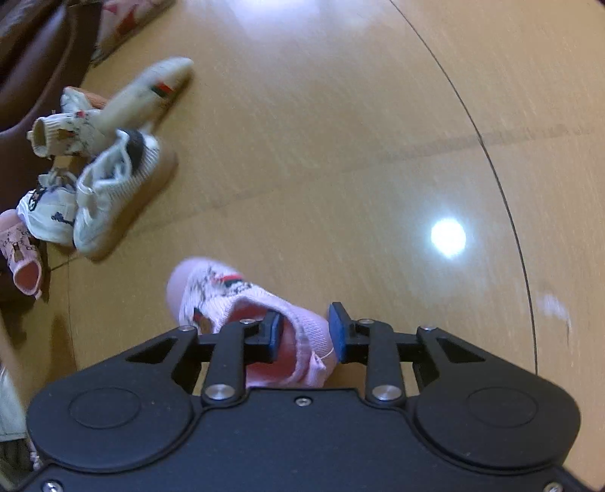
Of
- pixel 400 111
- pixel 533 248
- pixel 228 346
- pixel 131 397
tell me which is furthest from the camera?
pixel 400 111

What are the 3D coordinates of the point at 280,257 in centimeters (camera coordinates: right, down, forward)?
(-1.7, 0.8, 20.7)

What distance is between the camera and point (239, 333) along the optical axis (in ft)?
0.28

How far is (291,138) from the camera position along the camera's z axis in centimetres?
22.3

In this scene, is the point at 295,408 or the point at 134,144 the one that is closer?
the point at 295,408

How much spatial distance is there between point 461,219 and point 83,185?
12.81 inches

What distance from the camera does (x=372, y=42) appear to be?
0.725ft

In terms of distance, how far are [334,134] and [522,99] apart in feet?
0.60

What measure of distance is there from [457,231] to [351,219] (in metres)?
0.08

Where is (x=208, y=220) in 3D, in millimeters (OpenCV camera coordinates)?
(-82, -22, 231)

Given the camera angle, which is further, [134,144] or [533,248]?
[134,144]

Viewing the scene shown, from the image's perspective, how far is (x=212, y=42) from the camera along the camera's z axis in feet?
0.94

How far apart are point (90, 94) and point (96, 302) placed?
0.29 meters

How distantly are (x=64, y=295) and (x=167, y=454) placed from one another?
1.322 feet

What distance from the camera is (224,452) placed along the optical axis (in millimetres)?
39

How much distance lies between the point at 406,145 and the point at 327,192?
7.1 cm

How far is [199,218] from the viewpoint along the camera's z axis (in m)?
0.23

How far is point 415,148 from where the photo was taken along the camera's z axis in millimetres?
193

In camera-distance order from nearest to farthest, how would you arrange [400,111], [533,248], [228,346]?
1. [228,346]
2. [533,248]
3. [400,111]

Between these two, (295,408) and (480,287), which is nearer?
(295,408)

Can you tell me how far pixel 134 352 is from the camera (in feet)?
0.22

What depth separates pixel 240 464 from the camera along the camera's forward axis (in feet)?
0.12

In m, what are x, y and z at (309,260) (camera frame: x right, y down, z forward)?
(0.004, 0.010, 0.201)
